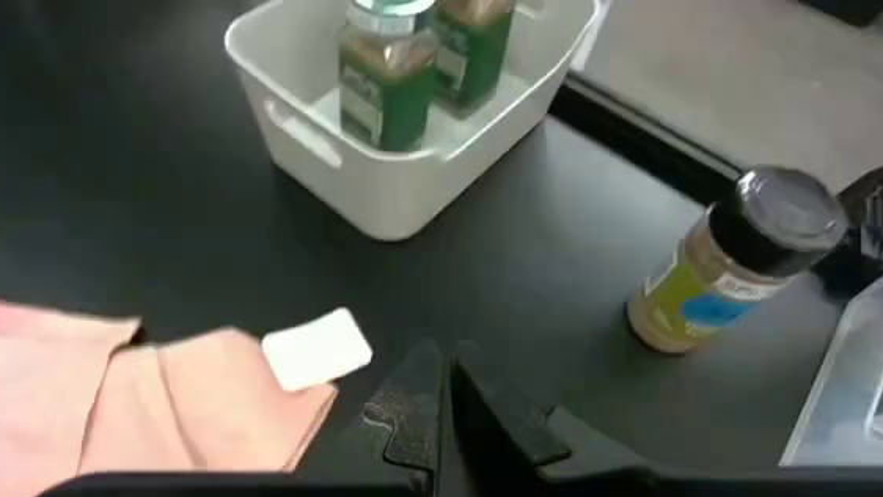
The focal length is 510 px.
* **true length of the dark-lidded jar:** 107 millimetres
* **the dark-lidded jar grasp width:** 44 millimetres
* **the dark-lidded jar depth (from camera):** 211 millimetres
